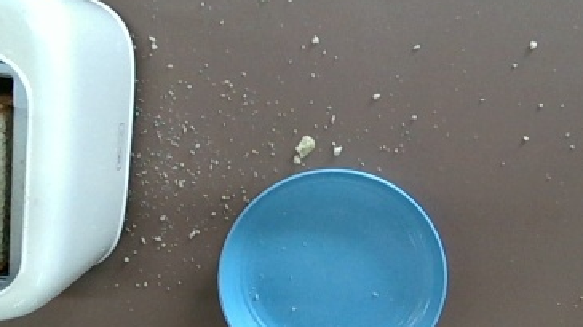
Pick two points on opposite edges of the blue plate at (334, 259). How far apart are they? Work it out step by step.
Real size ≈ 19.7 cm
Opposite edges: (219, 278), (446, 278)
Apparent size = 446 - 219 = 227 px
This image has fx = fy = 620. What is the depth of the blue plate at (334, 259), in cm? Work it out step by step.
Distance = focal length * real size / apparent size = 620 * 19.7 / 227 = 53.8 cm
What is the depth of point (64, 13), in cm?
38.9
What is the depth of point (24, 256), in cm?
38.7
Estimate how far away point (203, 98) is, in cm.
53.1
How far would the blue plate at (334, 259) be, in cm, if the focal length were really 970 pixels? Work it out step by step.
Distance = focal length * real size / apparent size = 970 * 19.7 / 227 = 84.2 cm
